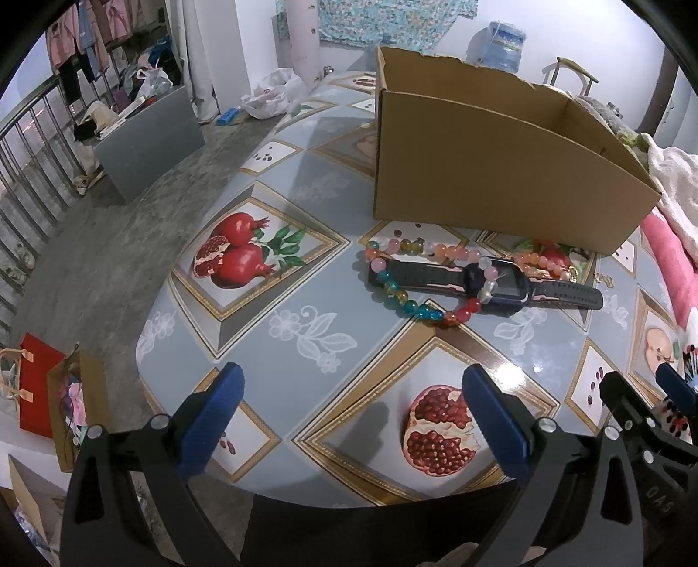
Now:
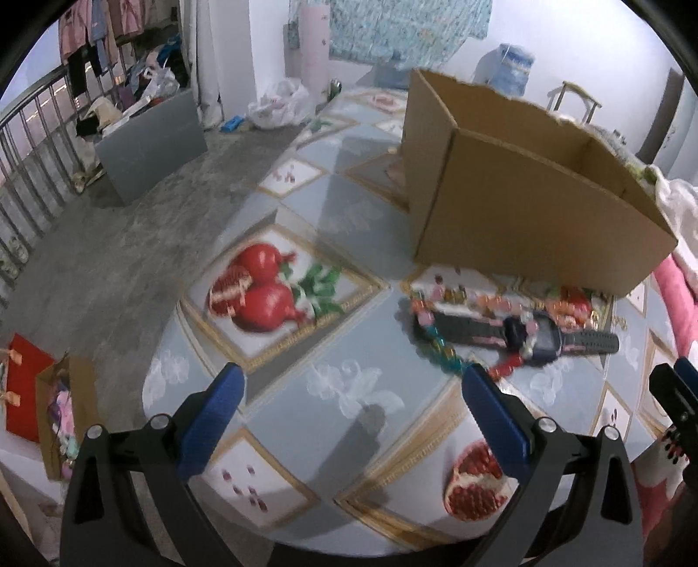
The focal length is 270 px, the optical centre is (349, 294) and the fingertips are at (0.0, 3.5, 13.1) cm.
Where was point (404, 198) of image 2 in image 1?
[371, 166]
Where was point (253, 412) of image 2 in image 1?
[223, 355]
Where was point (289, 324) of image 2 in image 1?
[258, 278]
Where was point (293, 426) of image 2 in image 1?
[257, 366]
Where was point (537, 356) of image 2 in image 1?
[498, 302]
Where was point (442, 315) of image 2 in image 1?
[397, 262]
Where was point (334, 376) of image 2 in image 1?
[294, 320]
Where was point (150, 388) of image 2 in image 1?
[141, 345]
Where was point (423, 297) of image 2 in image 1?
[378, 247]
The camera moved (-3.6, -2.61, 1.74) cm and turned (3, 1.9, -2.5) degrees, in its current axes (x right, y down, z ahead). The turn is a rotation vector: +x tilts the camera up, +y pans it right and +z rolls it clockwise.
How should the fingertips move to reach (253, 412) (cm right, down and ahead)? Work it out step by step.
Same point in image 1: (223, 355)
Lens distortion: too large to triangulate
Depth ≈ 15.0 cm
Right of the camera ≈ -6.0 cm
Down from the camera ≈ 7.5 cm
Offset = (right, down, depth) - fingertips = (-6.0, 7.5, 15.0) - (0.0, 3.5, 13.1) = (-6.0, 4.0, 1.9) cm
Between the fingers? no
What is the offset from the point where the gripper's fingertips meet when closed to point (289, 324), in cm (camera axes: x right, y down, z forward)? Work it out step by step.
Same point in image 1: (258, 278)
Lens distortion: too large to triangulate
Depth ≈ 18.2 cm
Right of the camera = (x - centre x) * depth / focal length = (289 - 349) * 18.2 / 270 = -4.0 cm
Down from the camera = (y - centre y) * depth / focal length = (324 - 294) * 18.2 / 270 = 2.0 cm
Offset = (right, down, depth) - fingertips = (-4.0, 2.0, 18.2) - (0.0, 3.5, 13.1) = (-4.0, -1.5, 5.1) cm
Between the fingers? no
